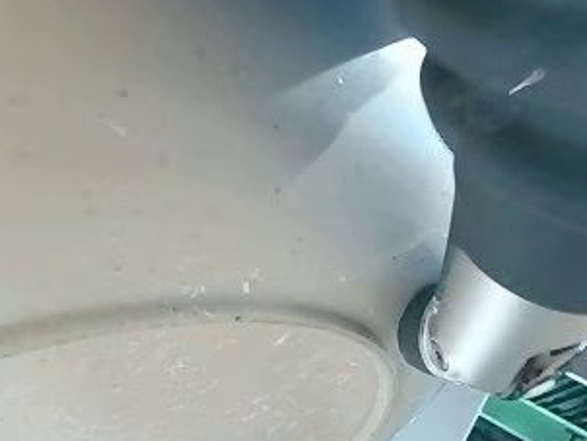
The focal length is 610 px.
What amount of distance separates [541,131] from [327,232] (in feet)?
0.14

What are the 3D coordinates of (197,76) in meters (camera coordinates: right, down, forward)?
(-0.013, -0.019, 0.082)

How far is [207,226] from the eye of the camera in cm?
8.8

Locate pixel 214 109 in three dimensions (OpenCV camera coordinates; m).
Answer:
(-0.011, -0.015, 0.083)

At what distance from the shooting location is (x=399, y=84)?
0.10 metres

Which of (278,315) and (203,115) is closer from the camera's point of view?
(203,115)

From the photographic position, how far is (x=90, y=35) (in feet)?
0.32

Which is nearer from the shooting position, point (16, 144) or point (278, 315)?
point (16, 144)

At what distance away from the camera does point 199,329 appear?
4.09 inches

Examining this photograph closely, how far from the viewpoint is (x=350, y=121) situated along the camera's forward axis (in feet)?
0.32

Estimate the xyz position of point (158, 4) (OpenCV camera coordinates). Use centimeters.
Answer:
(-2.0, -3.2, 9.1)

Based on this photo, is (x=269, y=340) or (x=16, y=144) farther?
(x=269, y=340)

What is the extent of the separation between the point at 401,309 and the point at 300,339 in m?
0.02

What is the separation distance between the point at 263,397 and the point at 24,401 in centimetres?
7.8

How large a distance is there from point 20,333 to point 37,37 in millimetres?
46

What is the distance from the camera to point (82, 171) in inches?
3.60

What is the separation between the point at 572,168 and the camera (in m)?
0.07

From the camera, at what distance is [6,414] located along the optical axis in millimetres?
92

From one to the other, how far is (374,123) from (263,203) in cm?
2.3

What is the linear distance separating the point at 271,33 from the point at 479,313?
0.192ft

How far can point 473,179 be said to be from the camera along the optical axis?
8.4cm
